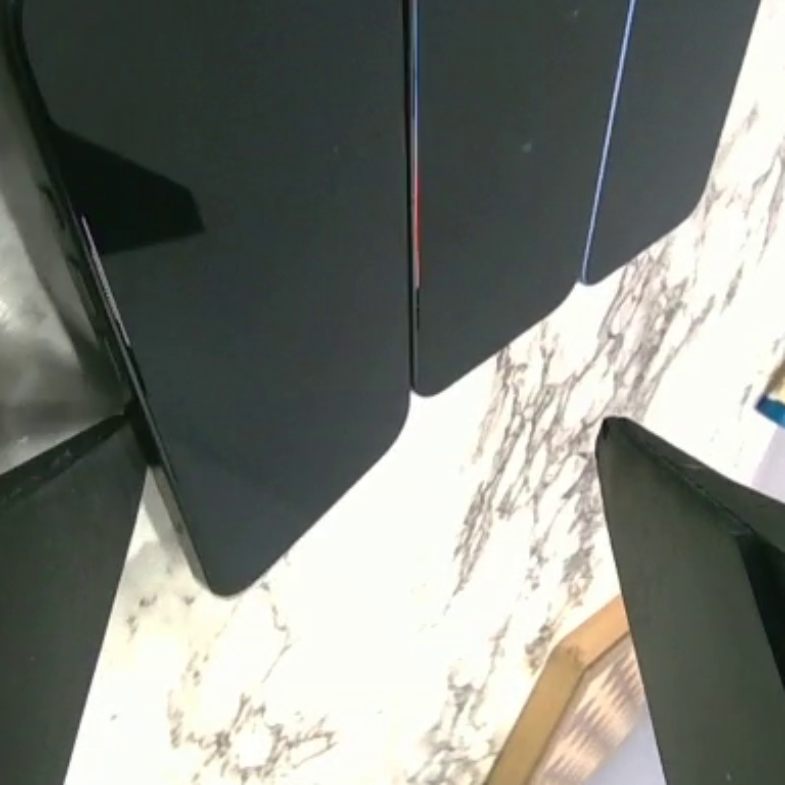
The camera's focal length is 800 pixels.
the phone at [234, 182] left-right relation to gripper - Left
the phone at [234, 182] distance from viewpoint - 0.14 m
